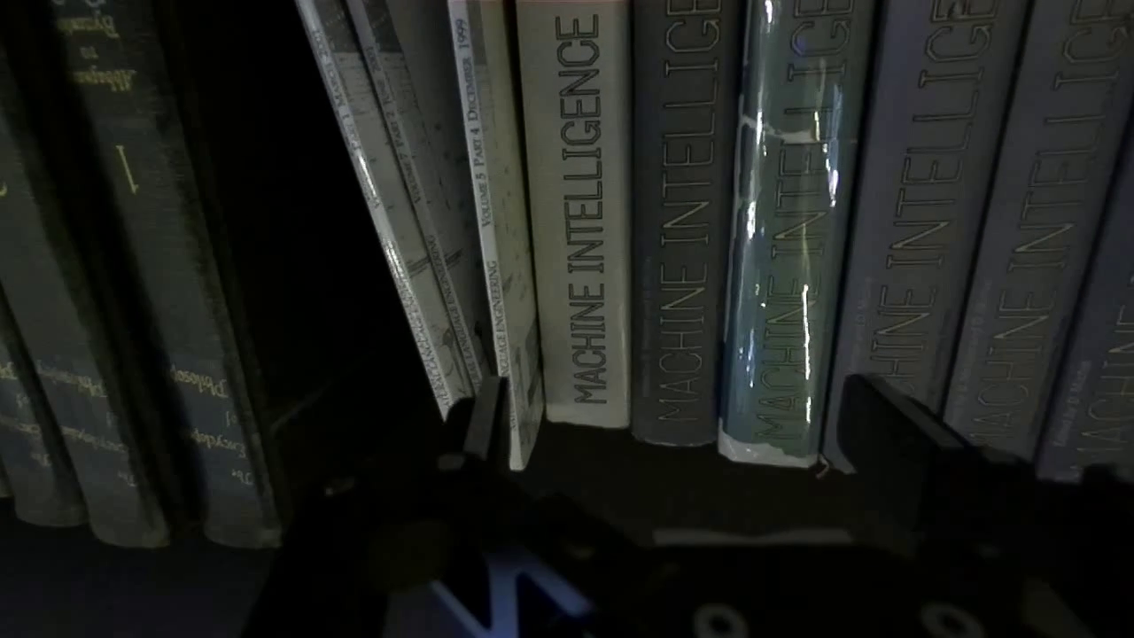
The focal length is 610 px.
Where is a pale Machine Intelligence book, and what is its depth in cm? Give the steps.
Position in the image: (579, 221)
Edges: (531, 215), (629, 213)
Size in the image = √((629 - 531)² + (215 - 213)²) = 98 px
True size ≈ 4.0 cm
Distance from the camera = focal length · true size / size in the image = 610 · 4.0 / 98 = 24.9 cm
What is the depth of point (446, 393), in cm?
23.3
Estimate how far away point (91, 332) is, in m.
0.218
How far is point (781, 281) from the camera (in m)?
0.239
